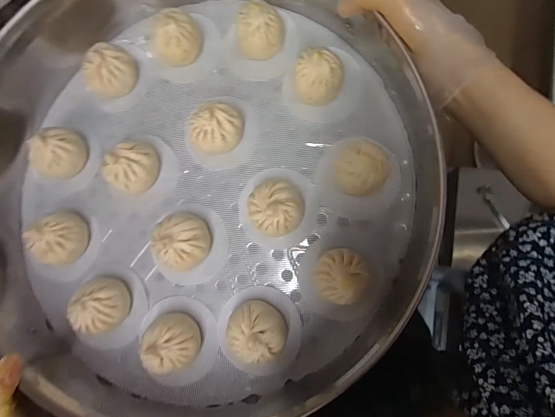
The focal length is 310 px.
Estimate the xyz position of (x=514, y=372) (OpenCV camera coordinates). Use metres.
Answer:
(0.171, 0.118, 0.227)

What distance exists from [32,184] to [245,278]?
12.59 inches

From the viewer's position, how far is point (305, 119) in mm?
398

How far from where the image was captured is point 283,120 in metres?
0.403

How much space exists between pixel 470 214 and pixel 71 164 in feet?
2.759

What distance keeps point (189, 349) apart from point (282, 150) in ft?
0.830

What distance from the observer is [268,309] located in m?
0.348

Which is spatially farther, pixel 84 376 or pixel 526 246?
pixel 84 376

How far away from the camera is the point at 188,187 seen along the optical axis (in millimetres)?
406

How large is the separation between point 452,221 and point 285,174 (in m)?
0.601

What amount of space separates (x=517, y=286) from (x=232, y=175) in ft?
1.017

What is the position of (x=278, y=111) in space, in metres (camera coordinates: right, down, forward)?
(0.001, -0.125, 0.404)

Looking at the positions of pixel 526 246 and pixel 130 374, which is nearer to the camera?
pixel 526 246

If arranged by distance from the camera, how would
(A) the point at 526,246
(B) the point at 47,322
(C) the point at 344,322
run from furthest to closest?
(B) the point at 47,322 > (C) the point at 344,322 > (A) the point at 526,246

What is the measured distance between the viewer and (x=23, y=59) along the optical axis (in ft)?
1.395

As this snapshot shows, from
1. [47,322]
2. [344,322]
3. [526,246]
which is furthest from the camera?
[47,322]

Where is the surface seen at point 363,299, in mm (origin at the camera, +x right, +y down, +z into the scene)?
(98, 102, 355)

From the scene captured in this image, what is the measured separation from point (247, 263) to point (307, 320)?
9.7 cm

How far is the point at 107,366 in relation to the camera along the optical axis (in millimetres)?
363

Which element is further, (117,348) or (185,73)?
(185,73)

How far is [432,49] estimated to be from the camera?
0.904ft

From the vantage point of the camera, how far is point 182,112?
424 mm

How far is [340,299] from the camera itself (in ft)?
1.053
